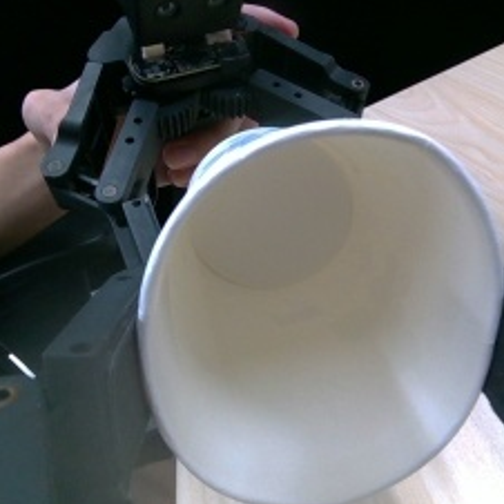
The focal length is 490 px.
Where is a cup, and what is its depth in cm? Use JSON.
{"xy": [320, 304], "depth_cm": 13.4}
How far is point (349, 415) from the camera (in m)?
0.099
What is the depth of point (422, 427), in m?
0.092
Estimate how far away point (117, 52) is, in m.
0.187
